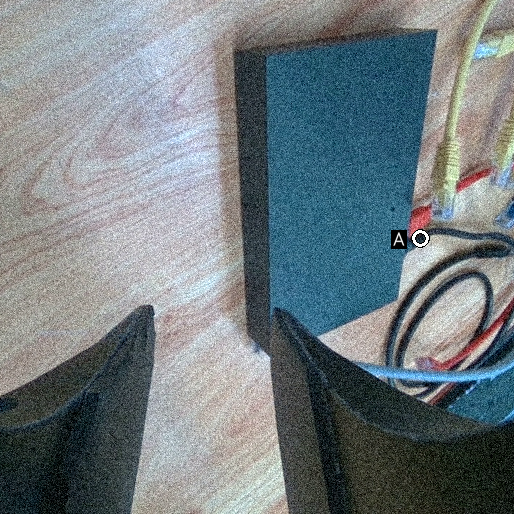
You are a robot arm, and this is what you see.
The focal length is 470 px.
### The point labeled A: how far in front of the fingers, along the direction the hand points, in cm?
Measured along the approach axis, the fingertips are short of the point labeled A by 12.6 cm.

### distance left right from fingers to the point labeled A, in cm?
The left/right displacement of the point labeled A relative to the tool tip is 13.5 cm to the right.

